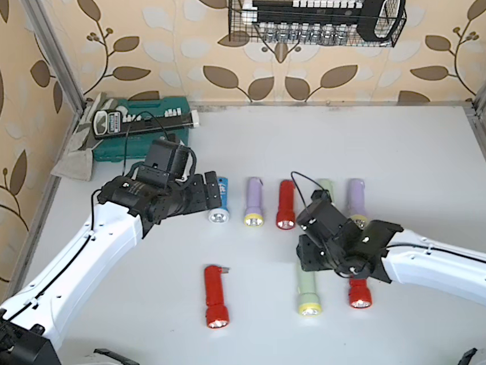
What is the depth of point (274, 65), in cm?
115.9
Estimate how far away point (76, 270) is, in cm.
47.5
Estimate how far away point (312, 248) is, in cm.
77.6
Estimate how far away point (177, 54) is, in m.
1.13
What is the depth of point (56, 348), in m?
0.44
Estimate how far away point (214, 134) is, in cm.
122.2
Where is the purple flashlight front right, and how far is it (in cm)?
(356, 188), 102.1 cm
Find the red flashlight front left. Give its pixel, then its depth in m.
(217, 314), 0.836 m
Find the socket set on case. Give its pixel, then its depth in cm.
(103, 124), 109.6 cm
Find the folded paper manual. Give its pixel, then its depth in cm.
(77, 164), 109.3 cm
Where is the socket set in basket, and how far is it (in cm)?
(377, 13), 84.9 cm
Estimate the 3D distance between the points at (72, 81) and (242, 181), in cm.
57.1
